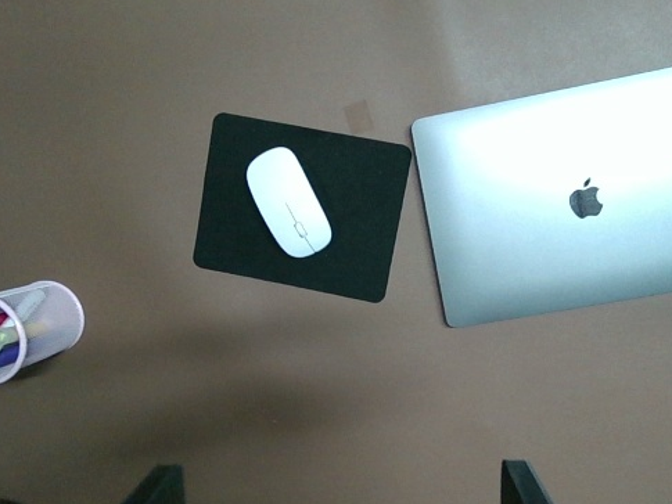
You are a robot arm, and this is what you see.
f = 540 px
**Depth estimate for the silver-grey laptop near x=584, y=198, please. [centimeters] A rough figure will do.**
50 centimetres

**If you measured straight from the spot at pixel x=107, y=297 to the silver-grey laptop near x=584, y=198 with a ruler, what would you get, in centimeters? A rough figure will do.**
51 centimetres

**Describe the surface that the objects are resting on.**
They are resting on a plain, flat brown surface.

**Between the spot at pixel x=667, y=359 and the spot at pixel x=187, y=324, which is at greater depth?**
the spot at pixel x=187, y=324

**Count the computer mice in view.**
One mouse

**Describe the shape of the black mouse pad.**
It is a rectangle with rounded corners.

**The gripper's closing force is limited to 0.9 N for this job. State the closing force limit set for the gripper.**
The closing force limit is 0.9 N.

